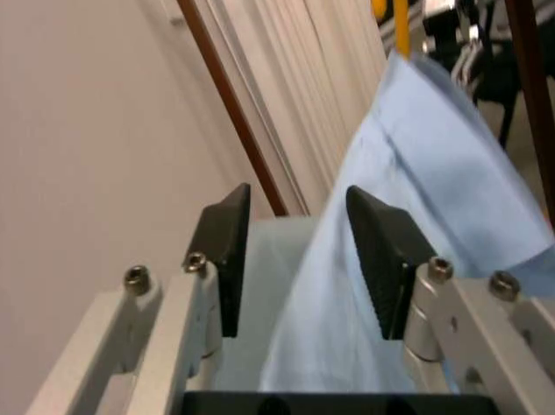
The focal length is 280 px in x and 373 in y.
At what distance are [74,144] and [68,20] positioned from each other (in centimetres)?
24.1

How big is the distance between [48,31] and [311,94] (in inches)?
33.56

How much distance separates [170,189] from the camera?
2.508 ft

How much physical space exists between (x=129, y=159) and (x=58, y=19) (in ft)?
0.888

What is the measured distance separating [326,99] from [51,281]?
1014 mm

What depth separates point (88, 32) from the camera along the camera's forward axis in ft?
2.244

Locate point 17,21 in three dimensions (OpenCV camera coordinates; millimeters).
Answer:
(-521, -279, 562)

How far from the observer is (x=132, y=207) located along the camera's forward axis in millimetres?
662

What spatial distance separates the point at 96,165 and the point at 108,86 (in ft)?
0.562

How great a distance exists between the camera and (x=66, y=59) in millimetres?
623

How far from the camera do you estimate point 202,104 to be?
97.0 cm

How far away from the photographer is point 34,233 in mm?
500

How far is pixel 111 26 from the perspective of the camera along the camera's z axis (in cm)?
74.3

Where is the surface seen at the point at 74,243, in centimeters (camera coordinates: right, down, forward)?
(-39.6, 5.3, 54.5)

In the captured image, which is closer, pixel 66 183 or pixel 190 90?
pixel 66 183

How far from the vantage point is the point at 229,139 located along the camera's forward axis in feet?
3.426

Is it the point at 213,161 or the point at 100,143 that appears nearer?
the point at 100,143

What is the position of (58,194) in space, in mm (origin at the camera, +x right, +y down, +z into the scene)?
(-426, -19, 544)

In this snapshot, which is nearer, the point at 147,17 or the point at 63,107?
the point at 63,107

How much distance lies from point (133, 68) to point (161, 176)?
9.36 inches

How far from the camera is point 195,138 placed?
0.898 metres
